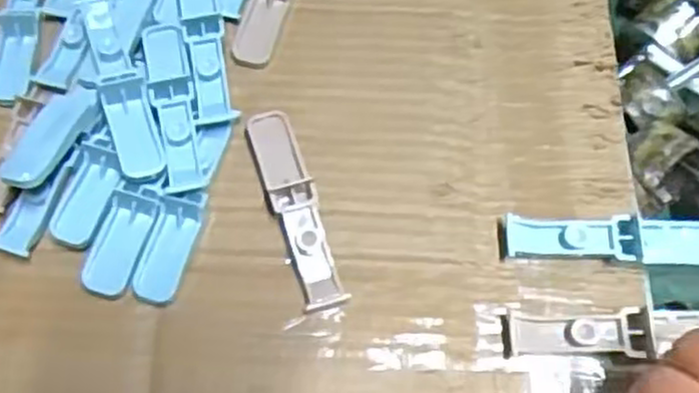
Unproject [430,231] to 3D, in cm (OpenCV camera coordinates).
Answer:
(3.7, 1.6, 34.7)

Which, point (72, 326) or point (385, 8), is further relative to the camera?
point (385, 8)

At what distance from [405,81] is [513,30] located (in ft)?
0.217

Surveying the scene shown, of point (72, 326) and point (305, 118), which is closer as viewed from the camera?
point (72, 326)

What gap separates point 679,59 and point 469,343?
47.9 centimetres

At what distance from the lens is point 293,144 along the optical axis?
0.351 m

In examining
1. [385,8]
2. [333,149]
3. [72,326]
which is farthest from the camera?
[385,8]

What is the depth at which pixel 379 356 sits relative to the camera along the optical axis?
32.1cm

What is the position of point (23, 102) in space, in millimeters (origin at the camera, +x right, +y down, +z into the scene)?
(-159, -46, 351)

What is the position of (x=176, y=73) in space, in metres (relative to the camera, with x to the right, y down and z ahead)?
(-0.084, -0.059, 0.352)

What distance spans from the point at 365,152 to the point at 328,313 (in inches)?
3.20

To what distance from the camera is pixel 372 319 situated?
1.068 ft

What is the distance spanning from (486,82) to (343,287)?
134mm

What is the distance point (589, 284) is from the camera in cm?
34.3

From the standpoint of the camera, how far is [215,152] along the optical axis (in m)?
0.347

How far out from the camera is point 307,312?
1.062ft

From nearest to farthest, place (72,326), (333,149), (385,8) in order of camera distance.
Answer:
(72,326), (333,149), (385,8)

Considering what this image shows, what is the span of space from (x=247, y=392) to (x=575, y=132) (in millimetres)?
203

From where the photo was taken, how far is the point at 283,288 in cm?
33.0

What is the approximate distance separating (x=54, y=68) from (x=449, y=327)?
23.0 cm

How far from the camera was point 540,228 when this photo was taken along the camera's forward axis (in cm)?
34.4

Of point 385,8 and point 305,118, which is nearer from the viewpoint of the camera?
point 305,118

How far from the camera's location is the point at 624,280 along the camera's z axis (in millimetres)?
344
